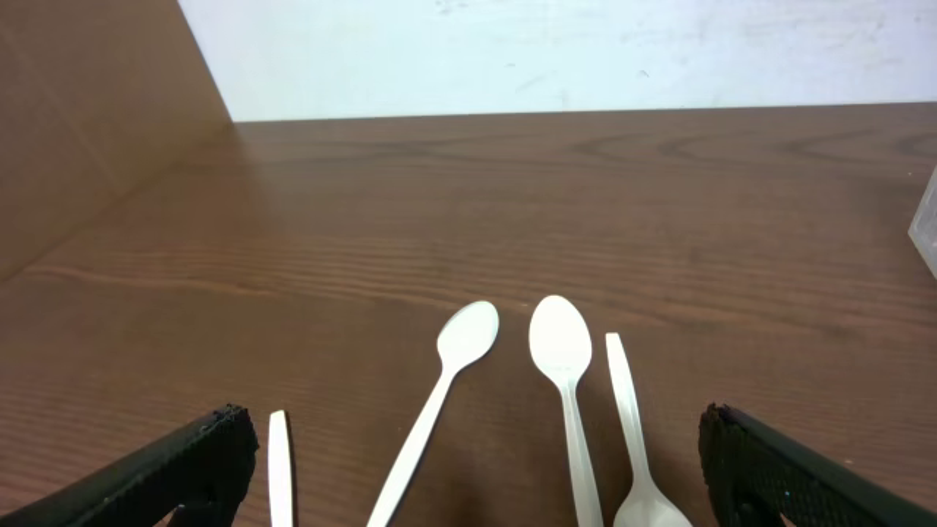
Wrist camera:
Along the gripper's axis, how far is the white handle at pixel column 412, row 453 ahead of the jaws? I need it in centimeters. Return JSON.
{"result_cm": 11.7}

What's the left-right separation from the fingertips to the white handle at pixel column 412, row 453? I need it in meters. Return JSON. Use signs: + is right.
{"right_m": -0.032}

